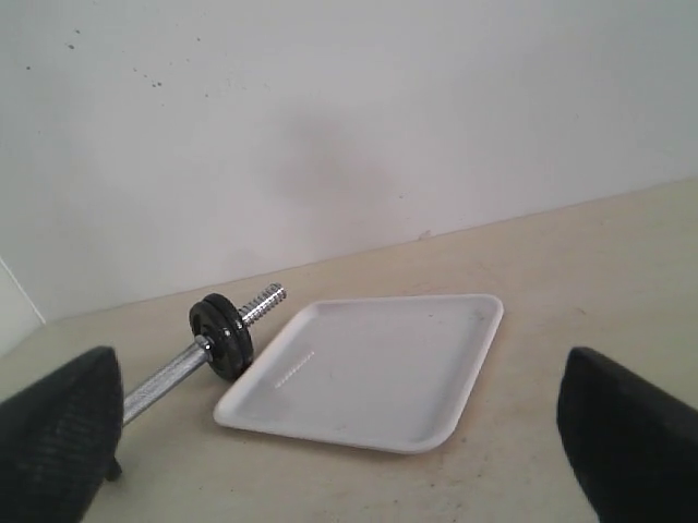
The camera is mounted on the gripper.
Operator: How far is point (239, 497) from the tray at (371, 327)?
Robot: 21.8cm.
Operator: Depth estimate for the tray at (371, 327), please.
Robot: 58.7cm.
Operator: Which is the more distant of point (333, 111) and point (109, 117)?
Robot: Point (109, 117).
